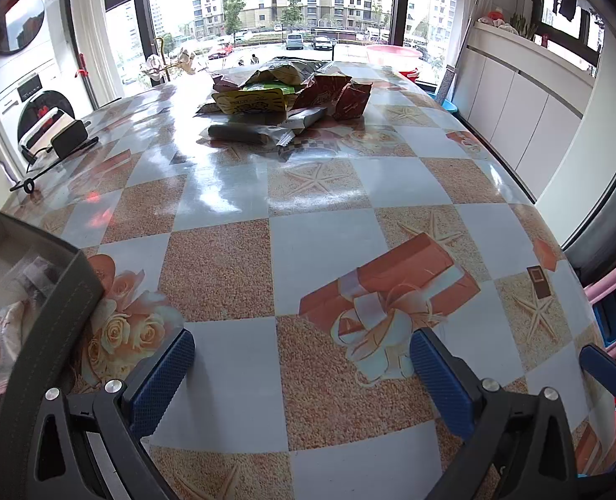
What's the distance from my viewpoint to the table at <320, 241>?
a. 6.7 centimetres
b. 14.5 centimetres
b
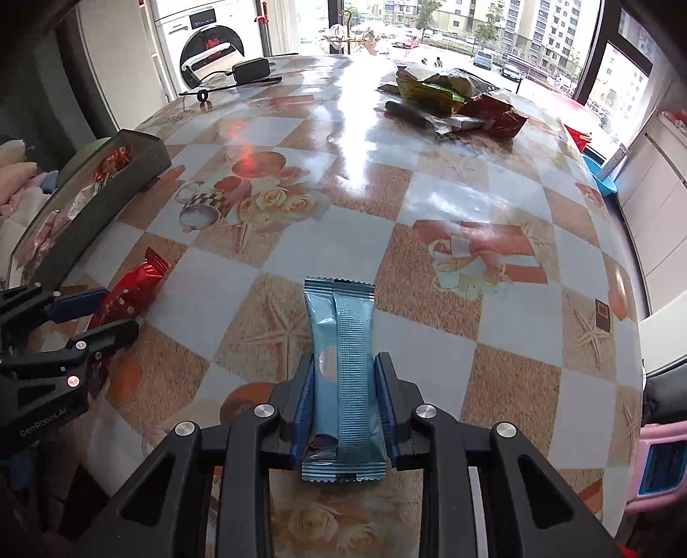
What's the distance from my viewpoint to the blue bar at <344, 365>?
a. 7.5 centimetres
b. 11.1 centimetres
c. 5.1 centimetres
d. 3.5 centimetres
b
